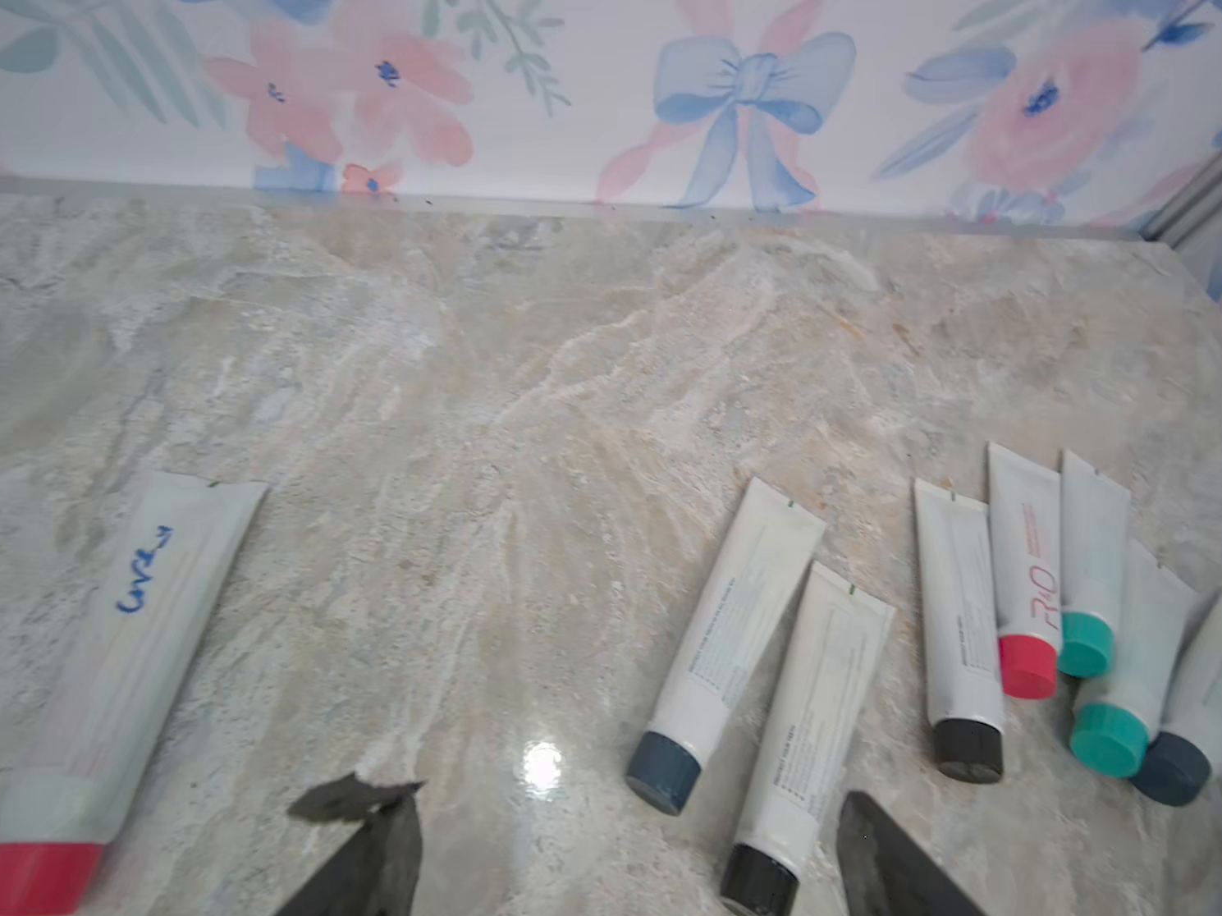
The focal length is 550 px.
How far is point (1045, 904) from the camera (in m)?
0.24
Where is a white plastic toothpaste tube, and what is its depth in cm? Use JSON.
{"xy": [77, 777], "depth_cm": 18.9}
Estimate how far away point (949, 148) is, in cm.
43.8
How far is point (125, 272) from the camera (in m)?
0.30
